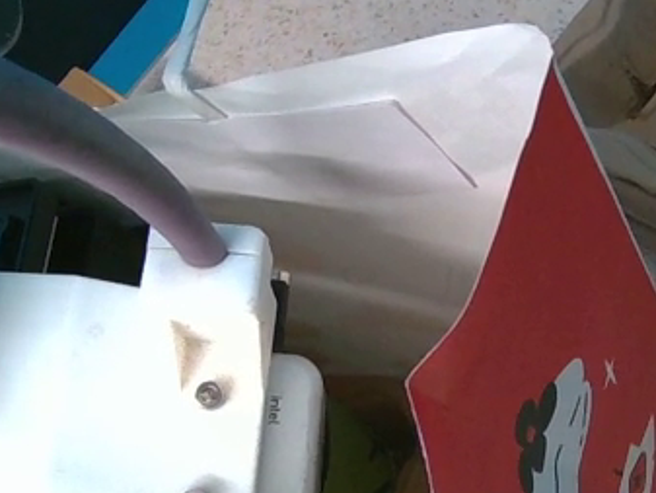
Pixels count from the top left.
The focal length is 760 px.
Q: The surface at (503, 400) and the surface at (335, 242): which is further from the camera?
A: The surface at (335, 242).
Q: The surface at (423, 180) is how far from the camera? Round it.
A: 16 cm.
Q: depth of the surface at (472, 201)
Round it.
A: 16 cm.
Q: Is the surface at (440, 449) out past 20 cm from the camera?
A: No.
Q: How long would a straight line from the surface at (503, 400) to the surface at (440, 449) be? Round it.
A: 2 cm.
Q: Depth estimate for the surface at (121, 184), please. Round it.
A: 10 cm.
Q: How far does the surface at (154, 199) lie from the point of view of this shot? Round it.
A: 11 cm.
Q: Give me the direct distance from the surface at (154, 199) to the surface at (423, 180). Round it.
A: 6 cm.
